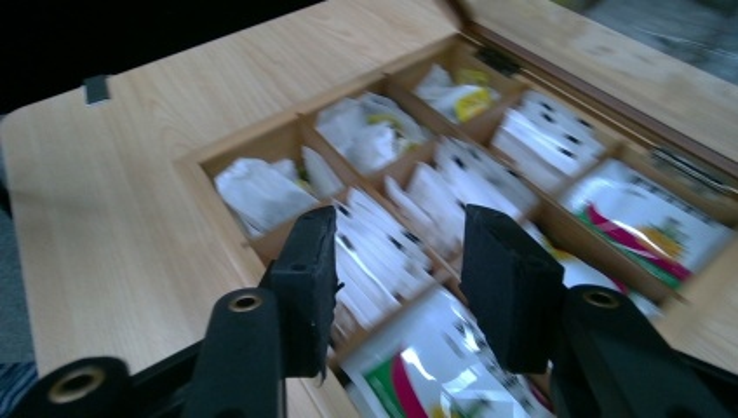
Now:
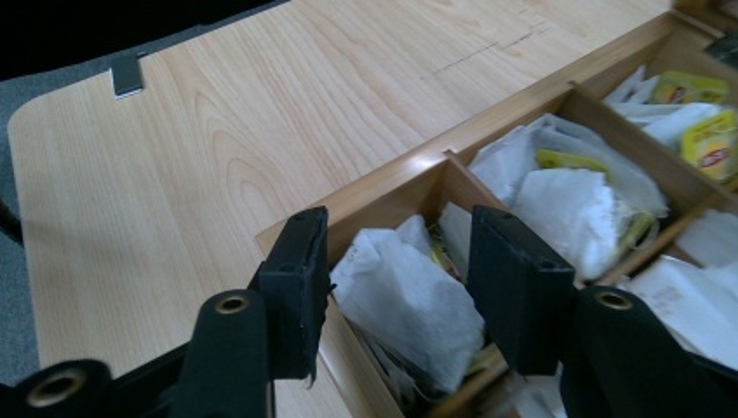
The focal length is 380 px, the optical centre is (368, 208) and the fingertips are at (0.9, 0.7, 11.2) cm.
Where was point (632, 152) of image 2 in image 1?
[415, 111]
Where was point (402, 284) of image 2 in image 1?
[265, 188]
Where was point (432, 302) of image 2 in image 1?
[284, 199]
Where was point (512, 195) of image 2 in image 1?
[353, 146]
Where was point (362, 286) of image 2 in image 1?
[236, 185]
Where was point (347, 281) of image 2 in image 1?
[226, 182]
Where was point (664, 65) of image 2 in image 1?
[456, 64]
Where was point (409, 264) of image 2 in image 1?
[271, 178]
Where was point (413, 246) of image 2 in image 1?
[278, 172]
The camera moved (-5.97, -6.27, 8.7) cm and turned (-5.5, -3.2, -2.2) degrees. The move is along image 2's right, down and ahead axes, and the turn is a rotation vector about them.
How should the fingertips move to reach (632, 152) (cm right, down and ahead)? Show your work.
Match in image 1: (415, 111)
Lens distortion: small
Corrected for the turn = (415, 111) rotated by (5.5, 3.2, 2.2) degrees = (443, 72)
Shift in x = 443 − 632 = -189 px
Pixels from centre = 443 − 368 = 75 px
Depth = (focal length × move right − pixels from centre × move ahead) ÷ shift = (380 × (-5.97) − 75 × 8.7) ÷ (-189) = (-2268.6 − 652.5) ÷ (-189) = -2921.1 ÷ (-189) = 15.5 cm
Right of the camera = (x − centre x) × depth ÷ focal length = (632 − 368) × 15.5 ÷ 380 = 10.8 cm
Down from the camera = (y − centre y) × depth ÷ focal length = (152 − 208) × 15.5 ÷ 380 = -2.3 cm
Offset = (right, down, depth) − fingertips = (10.8, -2.3, 15.5) − (0.9, 0.7, 11.2) = (9.9, -3.0, 4.3) cm
Is that point where the fingertips would close? no
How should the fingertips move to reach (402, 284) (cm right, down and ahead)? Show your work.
Match in image 1: (265, 188)
Lens distortion: small
Corrected for the turn = (265, 188) rotated by (5.5, 3.2, 2.2) degrees = (288, 148)
Shift in y = 148 − 284 = -136 px
Pixels from centre = 148 − 208 = -60 px
Depth = (focal length × move down − pixels from centre × move ahead) ÷ shift = (380 × (-6.27) − (-60) × 8.7) ÷ (-136) = (-2382.6 − (-522)) ÷ (-136) = -1860.6 ÷ (-136) = 13.7 cm
Right of the camera = (x − centre x) × depth ÷ focal length = (402 − 368) × 13.7 ÷ 380 = 1.2 cm
Down from the camera = (y − centre y) × depth ÷ focal length = (284 − 208) × 13.7 ÷ 380 = 2.7 cm
Offset = (right, down, depth) − fingertips = (1.2, 2.7, 13.7) − (0.9, 0.7, 11.2) = (0.3, 2.0, 2.5) cm
Is that point where the fingertips would close? no
